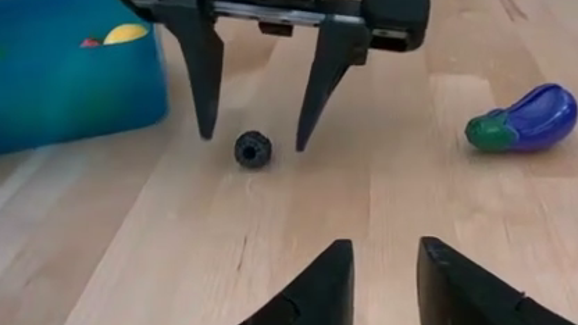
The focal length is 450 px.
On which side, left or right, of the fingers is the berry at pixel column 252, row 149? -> Confirmed: left.
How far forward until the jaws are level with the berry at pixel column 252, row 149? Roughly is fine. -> Still 17cm.
